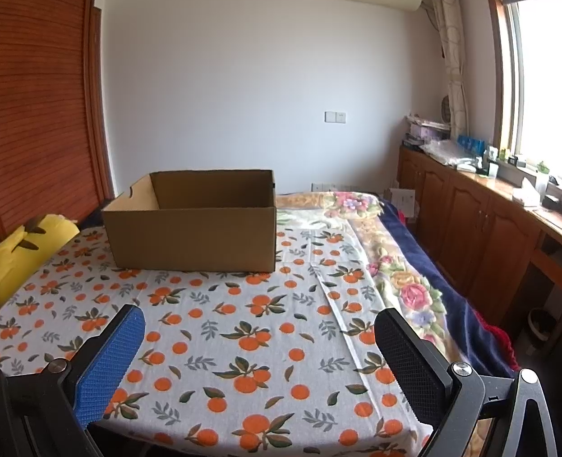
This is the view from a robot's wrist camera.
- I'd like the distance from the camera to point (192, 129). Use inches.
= 81.0
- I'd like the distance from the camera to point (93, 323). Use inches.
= 13.0
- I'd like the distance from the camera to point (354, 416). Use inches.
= 9.5
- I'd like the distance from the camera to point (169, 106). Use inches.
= 77.0
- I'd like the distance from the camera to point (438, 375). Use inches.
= 2.6
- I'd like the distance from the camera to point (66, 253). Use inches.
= 19.5
